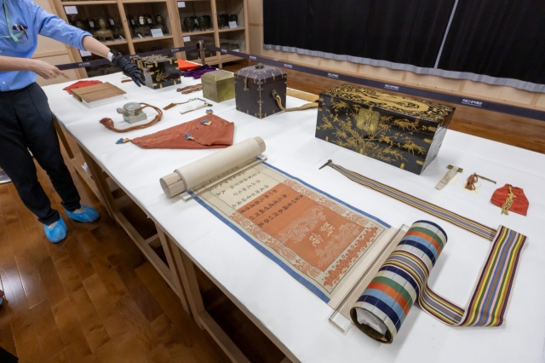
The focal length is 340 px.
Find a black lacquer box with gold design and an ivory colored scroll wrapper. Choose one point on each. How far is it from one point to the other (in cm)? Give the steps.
Black lacquer box with gold design: pixel (384, 125), depth ≈ 118.6 cm
Ivory colored scroll wrapper: pixel (211, 166), depth ≈ 110.8 cm
Offset in the image plane ≈ 61.4 cm
Depth offset = 118.6 - 110.8 = 7.8 cm
Total distance = √(offset in the image plane² + depth offset²) = √(61.4² + 7.8²) = 61.9 cm
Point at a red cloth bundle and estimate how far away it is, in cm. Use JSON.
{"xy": [192, 135], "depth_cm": 139.8}
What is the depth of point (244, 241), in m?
0.92
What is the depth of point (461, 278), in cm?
82.0
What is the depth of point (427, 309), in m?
0.76
